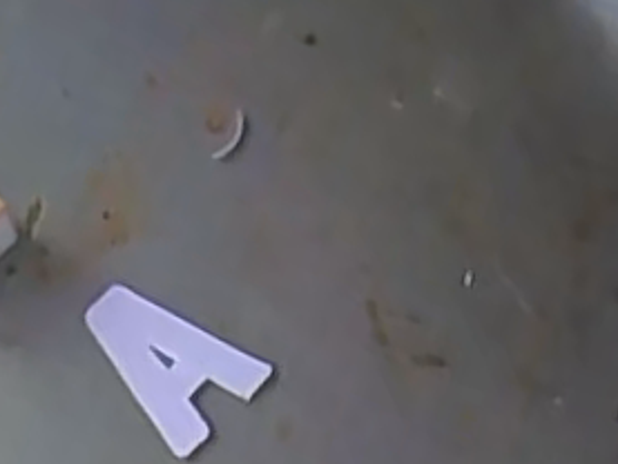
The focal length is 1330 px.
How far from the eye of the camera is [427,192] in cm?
64.7

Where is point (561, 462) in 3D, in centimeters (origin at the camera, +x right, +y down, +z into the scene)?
(11.4, 10.4, 60.1)

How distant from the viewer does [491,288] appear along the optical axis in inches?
24.92

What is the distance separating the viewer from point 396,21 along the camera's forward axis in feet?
2.25

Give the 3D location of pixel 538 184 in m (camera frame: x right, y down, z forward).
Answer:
(0.111, -0.023, 0.652)

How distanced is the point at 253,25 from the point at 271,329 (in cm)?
16.4

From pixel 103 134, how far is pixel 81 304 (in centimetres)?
9.2

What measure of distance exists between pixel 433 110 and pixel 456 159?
0.093 feet

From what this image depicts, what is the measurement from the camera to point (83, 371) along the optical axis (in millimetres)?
610

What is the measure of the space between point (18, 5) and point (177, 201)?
5.65 inches

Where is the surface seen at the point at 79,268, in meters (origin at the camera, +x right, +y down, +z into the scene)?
(-0.110, 0.018, 0.631)

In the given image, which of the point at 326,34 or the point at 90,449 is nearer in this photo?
the point at 90,449

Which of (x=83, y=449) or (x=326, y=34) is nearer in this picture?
(x=83, y=449)

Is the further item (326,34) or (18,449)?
(326,34)

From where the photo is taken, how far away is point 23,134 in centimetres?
66.2

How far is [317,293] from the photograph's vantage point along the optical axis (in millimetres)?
629

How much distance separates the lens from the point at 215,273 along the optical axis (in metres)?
0.63

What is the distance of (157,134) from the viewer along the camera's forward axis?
66.0cm

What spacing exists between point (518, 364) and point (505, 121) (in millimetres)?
124

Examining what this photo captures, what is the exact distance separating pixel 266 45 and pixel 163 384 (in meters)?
0.19

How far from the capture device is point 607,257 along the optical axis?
2.096 ft
